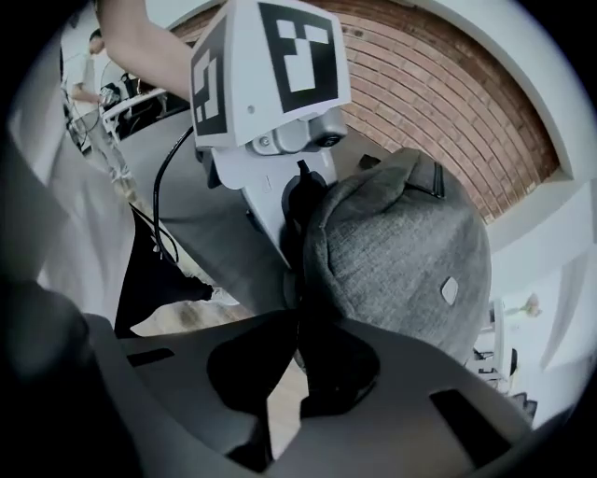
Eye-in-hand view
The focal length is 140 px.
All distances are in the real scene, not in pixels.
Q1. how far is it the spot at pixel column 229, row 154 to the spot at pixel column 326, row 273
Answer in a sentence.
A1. The actual distance between the spot at pixel column 229, row 154 and the spot at pixel column 326, row 273 is close to 9.3 centimetres.

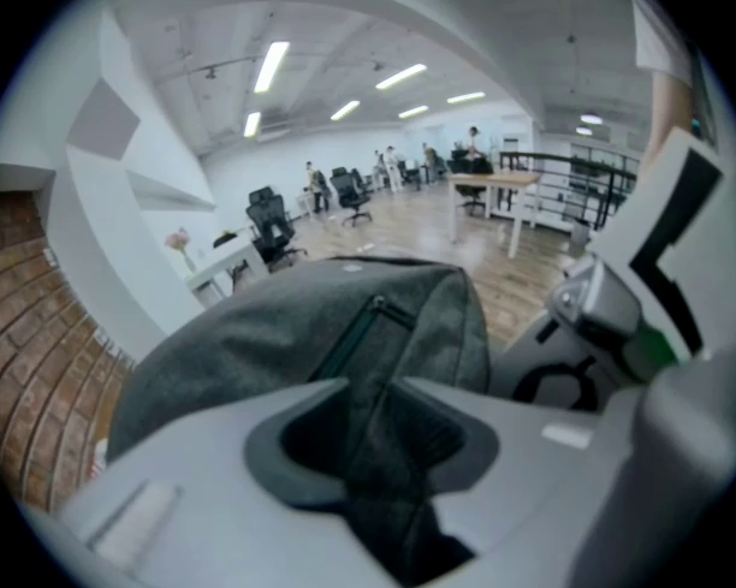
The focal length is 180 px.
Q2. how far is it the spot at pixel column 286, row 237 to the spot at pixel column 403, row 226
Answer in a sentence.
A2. The actual distance between the spot at pixel column 286, row 237 and the spot at pixel column 403, row 226 is close to 179.5 centimetres.

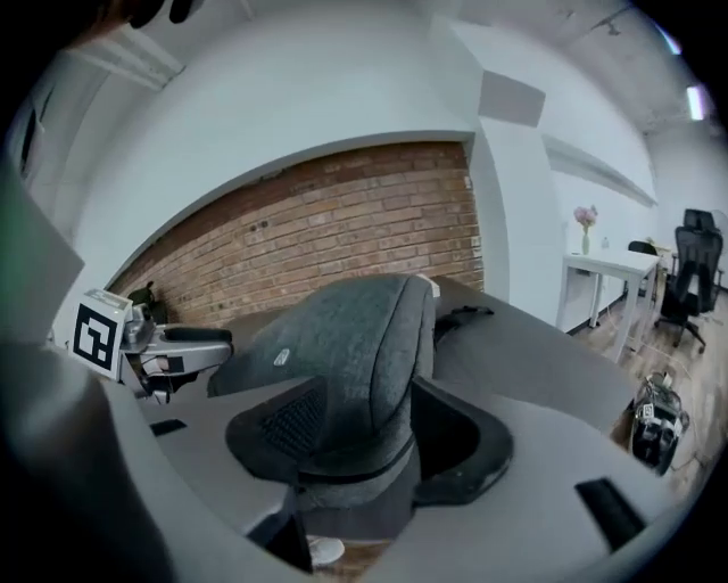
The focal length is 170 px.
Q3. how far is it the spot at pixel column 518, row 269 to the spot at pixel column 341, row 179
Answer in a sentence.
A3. The actual distance between the spot at pixel column 518, row 269 and the spot at pixel column 341, row 179 is close to 90.2 centimetres.

